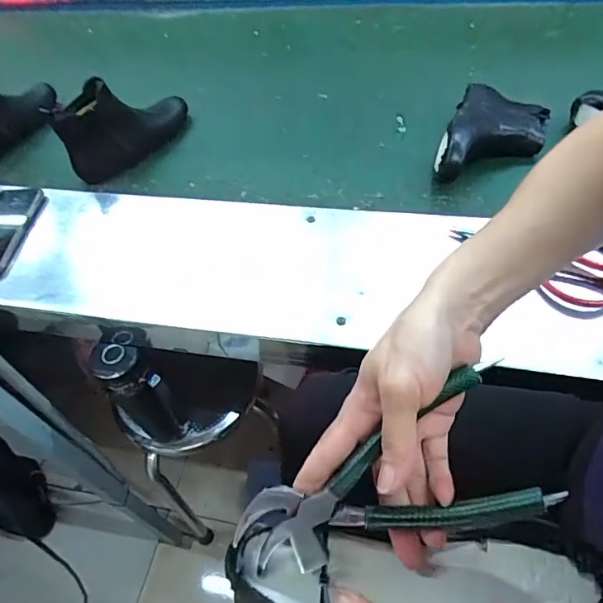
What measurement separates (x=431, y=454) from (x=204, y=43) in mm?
1065

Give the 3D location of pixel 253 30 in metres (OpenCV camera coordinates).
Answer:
(-0.114, -0.638, 1.112)

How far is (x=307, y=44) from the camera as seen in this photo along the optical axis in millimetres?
1062

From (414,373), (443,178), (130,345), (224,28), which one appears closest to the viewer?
(414,373)

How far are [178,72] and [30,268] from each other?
58.9cm

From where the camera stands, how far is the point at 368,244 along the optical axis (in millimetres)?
690

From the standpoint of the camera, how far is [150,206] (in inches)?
28.97

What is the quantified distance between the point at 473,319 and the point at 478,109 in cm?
56.9

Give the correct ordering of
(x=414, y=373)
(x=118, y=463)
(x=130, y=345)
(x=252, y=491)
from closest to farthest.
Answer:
(x=414, y=373)
(x=130, y=345)
(x=252, y=491)
(x=118, y=463)

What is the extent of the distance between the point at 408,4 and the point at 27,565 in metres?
1.601

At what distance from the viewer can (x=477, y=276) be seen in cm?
29.1

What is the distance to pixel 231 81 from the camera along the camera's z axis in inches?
39.69

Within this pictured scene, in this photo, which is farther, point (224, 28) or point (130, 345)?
point (224, 28)

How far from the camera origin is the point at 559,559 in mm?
300

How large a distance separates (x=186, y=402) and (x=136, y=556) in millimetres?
634

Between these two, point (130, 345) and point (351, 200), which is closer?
point (130, 345)

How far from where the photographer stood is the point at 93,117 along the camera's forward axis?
73.6 cm

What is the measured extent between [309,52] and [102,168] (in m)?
0.556

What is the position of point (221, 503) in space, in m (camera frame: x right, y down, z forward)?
(-0.203, 0.515, 1.206)

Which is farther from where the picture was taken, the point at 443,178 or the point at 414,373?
the point at 443,178

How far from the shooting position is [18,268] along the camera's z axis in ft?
2.189

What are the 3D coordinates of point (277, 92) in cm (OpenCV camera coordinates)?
(-4.9, -42.1, 95.1)

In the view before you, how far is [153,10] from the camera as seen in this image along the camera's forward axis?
1.238 metres
